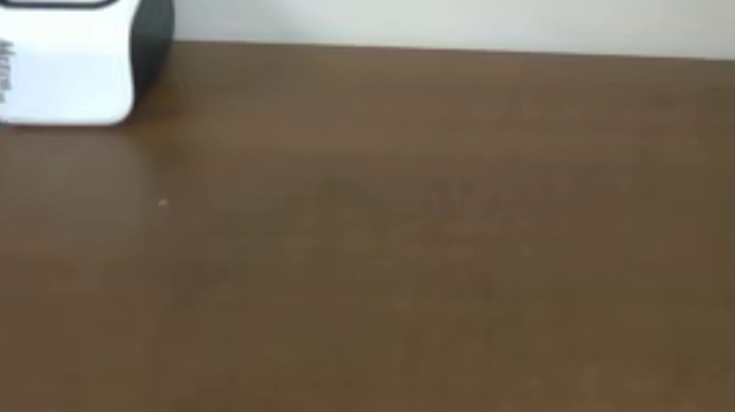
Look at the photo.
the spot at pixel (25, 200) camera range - 48 cm
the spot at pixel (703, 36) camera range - 60 cm
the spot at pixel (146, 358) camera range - 38 cm
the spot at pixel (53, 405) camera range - 36 cm
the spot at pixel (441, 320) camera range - 38 cm
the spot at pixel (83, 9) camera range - 53 cm
